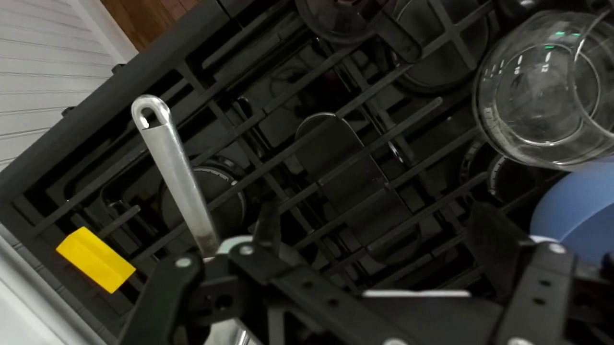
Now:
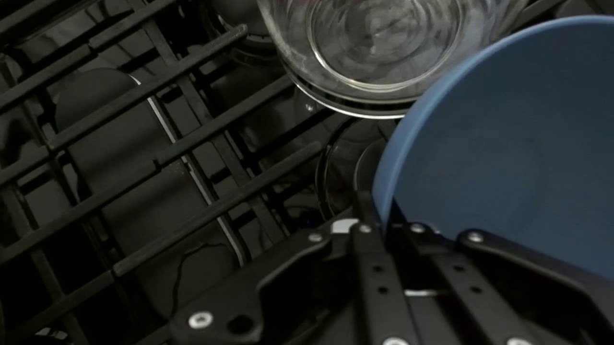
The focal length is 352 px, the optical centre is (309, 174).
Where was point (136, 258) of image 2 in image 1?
[382, 241]
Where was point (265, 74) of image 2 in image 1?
[437, 110]
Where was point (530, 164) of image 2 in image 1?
out of view
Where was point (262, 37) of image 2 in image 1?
[437, 85]
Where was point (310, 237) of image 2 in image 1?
on the gripper
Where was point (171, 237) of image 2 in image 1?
[400, 229]
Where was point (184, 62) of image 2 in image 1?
[403, 125]
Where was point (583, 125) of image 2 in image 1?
out of view
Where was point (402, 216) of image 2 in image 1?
on the gripper
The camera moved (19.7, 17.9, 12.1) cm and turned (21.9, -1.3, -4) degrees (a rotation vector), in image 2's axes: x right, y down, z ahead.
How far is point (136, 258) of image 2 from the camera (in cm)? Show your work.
Same point in image 1: (382, 241)
Lens distortion: small
Corrected for the turn = (382, 241) rotated by (-21.9, 1.3, 4) degrees = (393, 407)
Parallax in x = 393 - 136 = 257 px
Pixels from centre = 393 - 309 = 84 px
Depth = (focal length * move right - pixels from centre * move ahead) / parallax = (352 * 19.7 - 84 * 12.1) / 257 = (6934.4 - 1016.4) / 257 = 5918 / 257 = 23.0 cm
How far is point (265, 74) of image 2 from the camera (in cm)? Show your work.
Same point in image 1: (437, 110)
Lens distortion: small
Corrected for the turn = (437, 110) rotated by (-21.9, 1.3, 4) degrees = (447, 256)
Parallax in x = 447 - 265 = 182 px
Pixels from centre = 447 - 309 = 138 px
Depth = (focal length * move right - pixels from centre * move ahead) / parallax = (352 * 19.7 - 138 * 12.1) / 182 = (6934.4 - 1669.8) / 182 = 5264.6 / 182 = 28.9 cm
